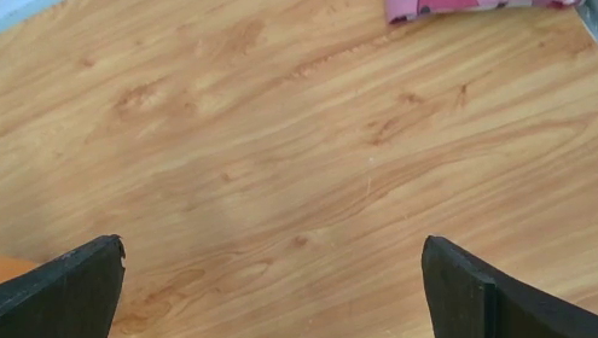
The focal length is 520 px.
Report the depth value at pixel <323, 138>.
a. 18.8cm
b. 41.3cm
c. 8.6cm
b.
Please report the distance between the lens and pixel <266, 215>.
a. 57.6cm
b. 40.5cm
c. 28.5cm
b.
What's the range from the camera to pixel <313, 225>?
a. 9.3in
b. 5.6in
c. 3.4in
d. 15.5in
d.
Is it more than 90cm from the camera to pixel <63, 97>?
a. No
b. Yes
a.
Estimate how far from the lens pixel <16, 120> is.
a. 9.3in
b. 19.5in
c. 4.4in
b.
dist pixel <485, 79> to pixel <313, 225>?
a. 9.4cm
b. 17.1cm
b.
